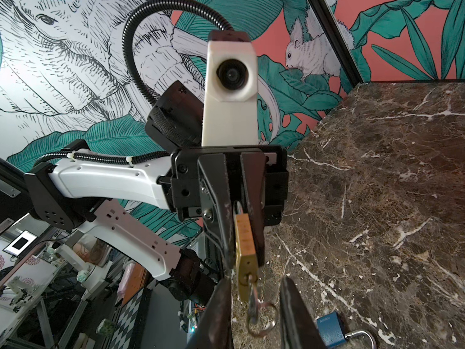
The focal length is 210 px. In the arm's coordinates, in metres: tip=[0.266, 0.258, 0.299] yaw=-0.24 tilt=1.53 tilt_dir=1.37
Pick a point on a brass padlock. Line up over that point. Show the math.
Brass padlock: pixel (245, 244)
Spot straight below the gripper: below the image
Gap right in the image ≈ 0.003 m
Gap up in the image ≈ 0.015 m
Image right, in the arm's axes = (cos(yaw), sin(yaw)) = (cos(-0.24), sin(-0.24)) = (0.971, -0.238)
Image up, in the arm's axes = (-sin(yaw), cos(yaw)) = (0.238, 0.971)
Move = gap right × image right + gap up × image up = 0.003 × (0.971, -0.238) + 0.015 × (0.238, 0.971) = (0.006, 0.014) m
Target = tip + move = (0.266, 0.258) + (0.006, 0.014) = (0.272, 0.272) m
Length of the move = √(0.006² + 0.014²) = 0.015 m
Lined up already (within 0.02 m)? 0.015 < 0.02, so yes
